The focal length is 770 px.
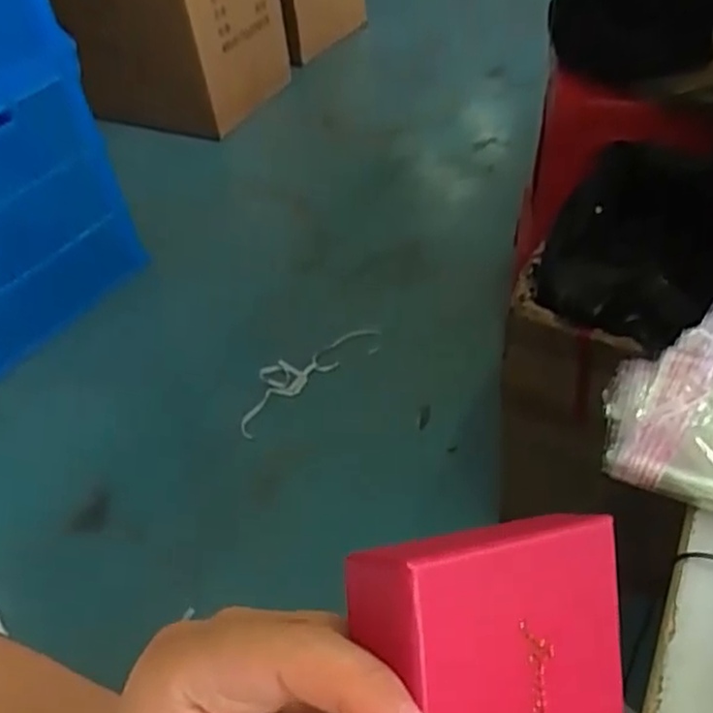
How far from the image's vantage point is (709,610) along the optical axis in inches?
14.94

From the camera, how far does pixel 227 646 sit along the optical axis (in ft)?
0.587

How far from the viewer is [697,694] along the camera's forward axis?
345mm

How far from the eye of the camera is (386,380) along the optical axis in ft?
6.309

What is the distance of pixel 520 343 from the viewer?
110.8 centimetres

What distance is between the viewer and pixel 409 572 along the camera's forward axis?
0.543 ft

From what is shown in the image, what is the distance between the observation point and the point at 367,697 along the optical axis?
6.16 inches

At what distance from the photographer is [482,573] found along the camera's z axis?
0.590ft

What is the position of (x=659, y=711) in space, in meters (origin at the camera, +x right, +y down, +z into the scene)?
(0.152, 0.179, 0.344)

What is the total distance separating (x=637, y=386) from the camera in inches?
19.39

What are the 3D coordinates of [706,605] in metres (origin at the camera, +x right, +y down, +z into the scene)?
(0.194, 0.138, 0.383)
